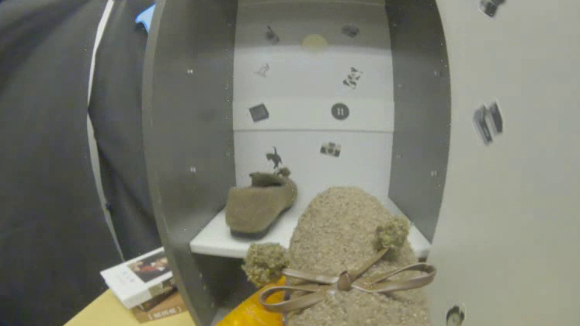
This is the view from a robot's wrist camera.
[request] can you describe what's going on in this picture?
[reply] a grey cabinet with a pale back panel covered in small dark pictures stands open, with a brown shoe resting on its white shelf. a fuzzy tan item with a bow and pom-poms is up close in front, with something bright orange below it. off to the left there's a dark curtain and a small stack of boxes or books on a yellowish surface.
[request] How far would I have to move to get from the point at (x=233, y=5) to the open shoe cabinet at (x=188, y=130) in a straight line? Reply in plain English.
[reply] 37.8 cm
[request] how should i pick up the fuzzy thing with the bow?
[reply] grip its soft body gently, not the bow.
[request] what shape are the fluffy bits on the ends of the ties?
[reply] they're round, like little balls.
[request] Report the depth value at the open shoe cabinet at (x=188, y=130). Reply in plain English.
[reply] Maybe 33.9 cm.
